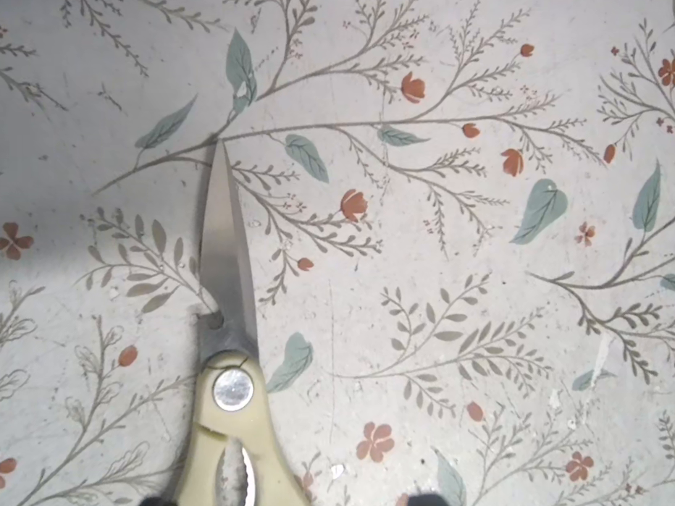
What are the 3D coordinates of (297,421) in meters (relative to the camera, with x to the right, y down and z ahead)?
(-0.017, 0.064, 0.197)

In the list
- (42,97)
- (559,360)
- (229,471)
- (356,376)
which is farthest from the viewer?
(559,360)

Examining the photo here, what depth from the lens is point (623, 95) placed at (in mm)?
245

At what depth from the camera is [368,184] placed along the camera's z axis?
0.670 ft

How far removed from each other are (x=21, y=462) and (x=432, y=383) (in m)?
0.163

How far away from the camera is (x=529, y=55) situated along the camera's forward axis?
227mm

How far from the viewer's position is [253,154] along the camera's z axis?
0.188m

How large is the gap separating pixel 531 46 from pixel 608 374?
14.8 centimetres

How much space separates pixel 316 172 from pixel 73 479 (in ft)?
0.465

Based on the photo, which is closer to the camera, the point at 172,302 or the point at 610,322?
the point at 172,302

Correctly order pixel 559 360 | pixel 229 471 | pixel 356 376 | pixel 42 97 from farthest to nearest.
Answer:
1. pixel 559 360
2. pixel 356 376
3. pixel 229 471
4. pixel 42 97

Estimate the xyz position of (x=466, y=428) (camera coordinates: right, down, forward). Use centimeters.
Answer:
(5.5, 7.2, 22.3)

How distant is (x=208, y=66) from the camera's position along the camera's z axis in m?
0.181

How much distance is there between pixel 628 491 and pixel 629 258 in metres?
0.106

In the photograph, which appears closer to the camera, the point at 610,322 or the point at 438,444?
the point at 438,444

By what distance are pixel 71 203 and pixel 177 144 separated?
0.043 m

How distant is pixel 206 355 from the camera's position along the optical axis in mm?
181

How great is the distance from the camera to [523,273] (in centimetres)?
23.0

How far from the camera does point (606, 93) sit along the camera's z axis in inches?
9.52

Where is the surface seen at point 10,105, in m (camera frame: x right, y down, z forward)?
(-0.115, -0.049, 0.158)

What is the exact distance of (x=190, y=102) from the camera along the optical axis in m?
0.179

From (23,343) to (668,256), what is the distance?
0.289 metres

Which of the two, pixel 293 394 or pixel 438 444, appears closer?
pixel 293 394
